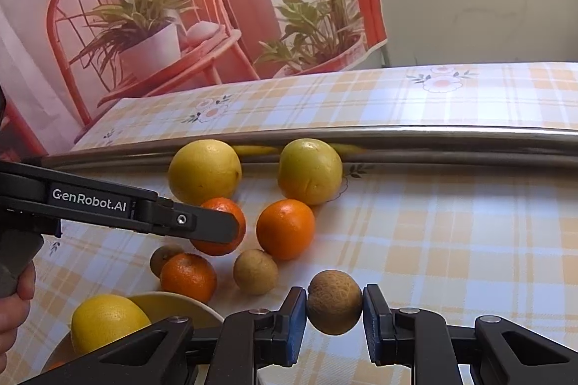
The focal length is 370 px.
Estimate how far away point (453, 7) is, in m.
1.095
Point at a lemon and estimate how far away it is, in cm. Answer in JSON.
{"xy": [206, 168], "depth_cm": 26.2}
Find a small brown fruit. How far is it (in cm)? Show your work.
Position in the image: (333, 291)
Opposite edges: (334, 270), (334, 335)
Apparent size = 335 - 270 = 65 px
Physical size ~ 2.4 cm
Distance from the camera = focal length * physical size / apparent size = 370 * 2.4 / 65 = 13.7 cm
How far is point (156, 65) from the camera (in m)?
0.705
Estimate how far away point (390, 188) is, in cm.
25.7
